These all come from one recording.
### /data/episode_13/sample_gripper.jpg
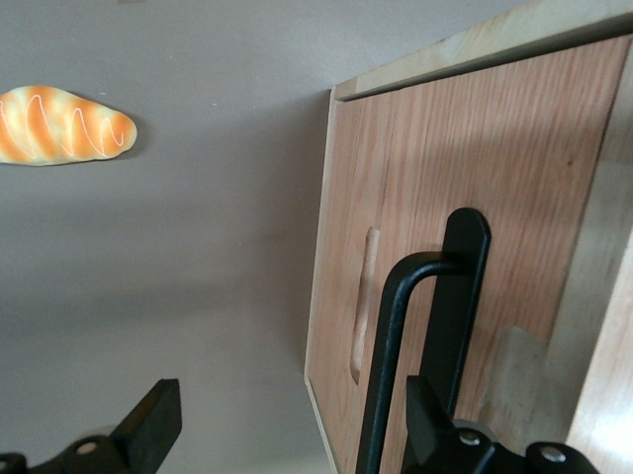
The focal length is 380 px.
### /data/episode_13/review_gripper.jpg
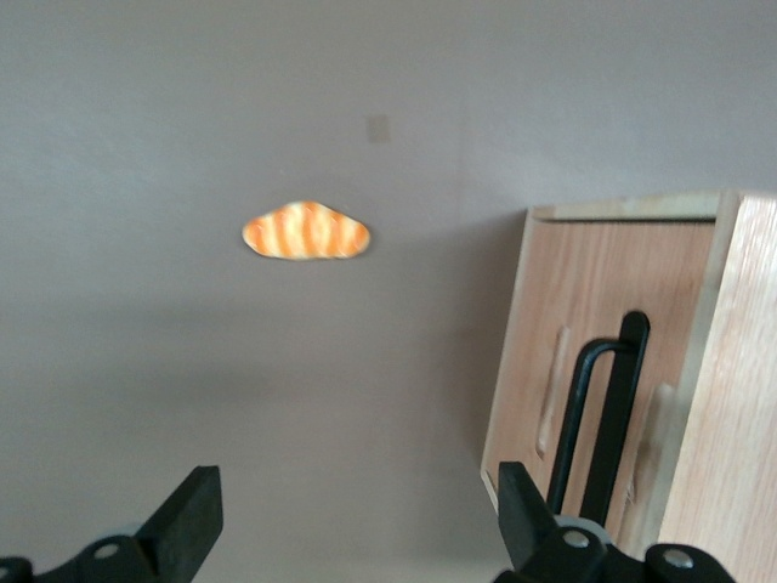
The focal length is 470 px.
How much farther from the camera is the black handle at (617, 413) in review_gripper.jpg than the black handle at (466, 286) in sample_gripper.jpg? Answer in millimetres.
150

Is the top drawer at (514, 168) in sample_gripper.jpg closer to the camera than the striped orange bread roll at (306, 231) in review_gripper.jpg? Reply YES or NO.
YES

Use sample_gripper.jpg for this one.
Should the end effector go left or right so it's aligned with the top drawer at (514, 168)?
right

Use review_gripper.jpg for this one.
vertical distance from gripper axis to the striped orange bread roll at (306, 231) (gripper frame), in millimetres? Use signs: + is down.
-66

